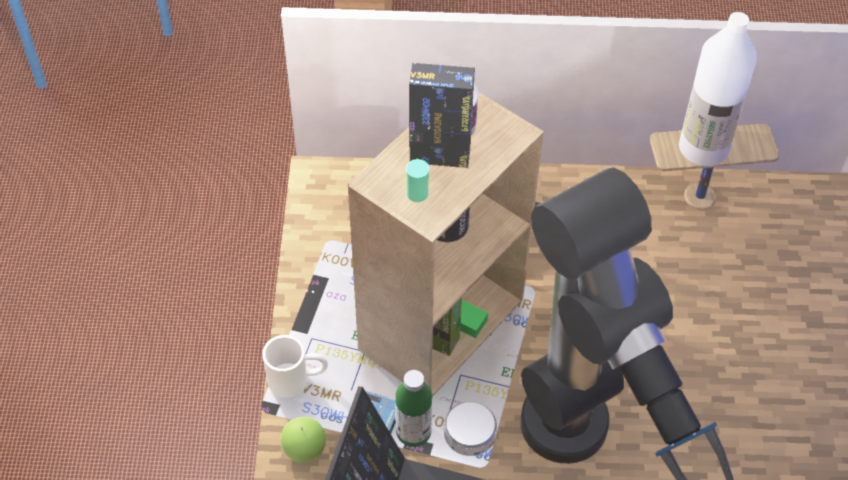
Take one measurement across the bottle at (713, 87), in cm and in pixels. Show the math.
Real span ~ 8.5 cm
Edges: (694, 82), (745, 95)
Apparent span = sqrt((745 - 694)**2 + (95 - 82)**2) = 53 px
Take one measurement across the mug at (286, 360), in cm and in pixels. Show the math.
Real span ~ 9.5 cm
Edges: (269, 341), (306, 384)
Apparent span = sqrt((306 - 269)**2 + (384 - 341)**2) = 57 px
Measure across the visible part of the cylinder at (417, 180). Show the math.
Real span ~ 6.1 cm
Edges: (417, 160), (417, 201)
Apparent span = 201 - 160 = 41 px
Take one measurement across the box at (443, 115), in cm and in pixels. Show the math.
Real span ~ 8.5 cm
Edges: (409, 113), (471, 117)
Apparent span = sqrt((471 - 409)**2 + (117 - 113)**2) = 62 px
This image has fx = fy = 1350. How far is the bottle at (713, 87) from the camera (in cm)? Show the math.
Depth = focal length * real span / apparent span = 1350 * 8.5 / 53 = 216.5 cm
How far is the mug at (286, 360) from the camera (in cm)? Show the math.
Depth = focal length * real span / apparent span = 1350 * 9.5 / 57 = 225.0 cm
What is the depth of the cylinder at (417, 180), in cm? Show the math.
Depth = focal length * real span / apparent span = 1350 * 6.1 / 41 = 200.9 cm
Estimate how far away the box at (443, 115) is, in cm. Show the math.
Depth = focal length * real span / apparent span = 1350 * 8.5 / 62 = 185.1 cm
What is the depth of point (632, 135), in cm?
263.9
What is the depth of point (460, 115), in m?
1.857
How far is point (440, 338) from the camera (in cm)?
225.0
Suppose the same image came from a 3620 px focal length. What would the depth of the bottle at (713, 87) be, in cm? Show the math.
Depth = focal length * real span / apparent span = 3620 * 8.5 / 53 = 580.6 cm
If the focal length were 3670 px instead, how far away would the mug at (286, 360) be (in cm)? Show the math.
Depth = focal length * real span / apparent span = 3670 * 9.5 / 57 = 611.7 cm
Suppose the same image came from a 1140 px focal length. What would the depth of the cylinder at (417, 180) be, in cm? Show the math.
Depth = focal length * real span / apparent span = 1140 * 6.1 / 41 = 169.6 cm
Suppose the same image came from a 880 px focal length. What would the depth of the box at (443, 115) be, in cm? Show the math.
Depth = focal length * real span / apparent span = 880 * 8.5 / 62 = 120.6 cm
